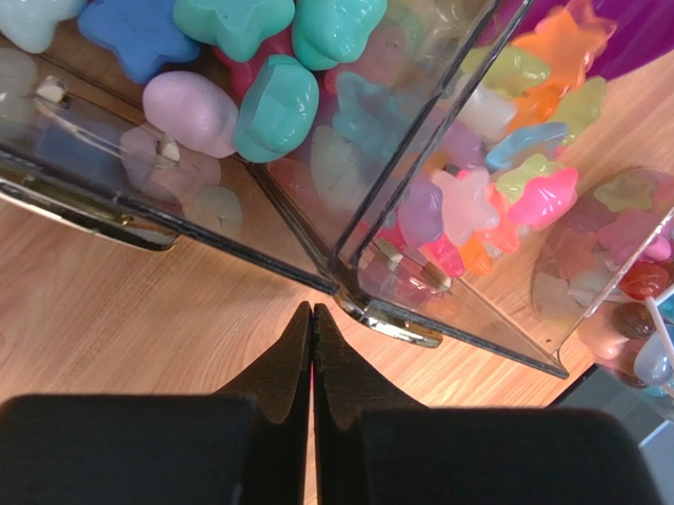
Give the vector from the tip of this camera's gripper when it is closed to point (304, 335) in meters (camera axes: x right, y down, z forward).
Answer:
(0.000, 0.001, -0.035)

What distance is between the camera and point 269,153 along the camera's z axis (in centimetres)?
10.3

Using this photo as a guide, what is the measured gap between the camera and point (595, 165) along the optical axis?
19.0cm

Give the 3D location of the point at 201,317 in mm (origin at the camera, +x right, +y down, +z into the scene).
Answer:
(-45, 21, 149)

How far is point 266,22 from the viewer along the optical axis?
0.301ft

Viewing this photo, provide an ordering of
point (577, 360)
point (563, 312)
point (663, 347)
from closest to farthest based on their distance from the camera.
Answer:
point (663, 347) → point (563, 312) → point (577, 360)

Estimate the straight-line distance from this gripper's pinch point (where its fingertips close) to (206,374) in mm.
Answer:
47

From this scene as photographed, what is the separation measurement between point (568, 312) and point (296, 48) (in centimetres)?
16.2

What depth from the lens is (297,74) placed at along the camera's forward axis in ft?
0.320

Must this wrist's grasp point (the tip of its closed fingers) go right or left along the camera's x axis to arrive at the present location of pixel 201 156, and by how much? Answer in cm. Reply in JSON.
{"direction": "left", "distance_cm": 2.4}

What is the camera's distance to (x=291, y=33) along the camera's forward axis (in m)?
0.099

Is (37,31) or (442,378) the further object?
(442,378)

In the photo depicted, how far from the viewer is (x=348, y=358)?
98mm

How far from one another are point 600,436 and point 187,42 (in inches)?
3.94

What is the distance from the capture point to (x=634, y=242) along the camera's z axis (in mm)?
173

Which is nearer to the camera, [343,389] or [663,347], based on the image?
[343,389]

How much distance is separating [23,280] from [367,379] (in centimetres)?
10.0

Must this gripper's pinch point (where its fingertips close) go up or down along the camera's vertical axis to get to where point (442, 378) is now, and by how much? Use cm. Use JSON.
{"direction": "down", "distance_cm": 4.0}

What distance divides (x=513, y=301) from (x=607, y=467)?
0.190 meters

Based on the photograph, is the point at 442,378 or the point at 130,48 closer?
the point at 130,48

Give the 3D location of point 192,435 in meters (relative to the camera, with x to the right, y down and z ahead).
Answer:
(-0.010, 0.013, 0.031)

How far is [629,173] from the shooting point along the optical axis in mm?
195

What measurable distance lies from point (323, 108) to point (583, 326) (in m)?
0.150

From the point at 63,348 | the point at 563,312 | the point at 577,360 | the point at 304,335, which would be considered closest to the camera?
the point at 304,335

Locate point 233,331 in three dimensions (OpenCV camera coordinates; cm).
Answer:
(-3.6, 2.8, 15.6)

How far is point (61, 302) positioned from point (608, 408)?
0.312 metres

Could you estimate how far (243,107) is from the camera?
0.101 meters
